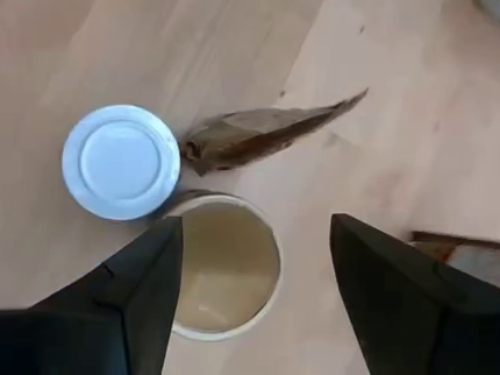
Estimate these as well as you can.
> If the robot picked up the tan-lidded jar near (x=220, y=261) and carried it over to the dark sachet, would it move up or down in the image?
up
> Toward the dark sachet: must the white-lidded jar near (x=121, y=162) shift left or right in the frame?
right
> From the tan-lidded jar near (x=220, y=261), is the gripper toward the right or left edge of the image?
right
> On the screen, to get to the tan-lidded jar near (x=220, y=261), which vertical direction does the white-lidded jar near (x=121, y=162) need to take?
down
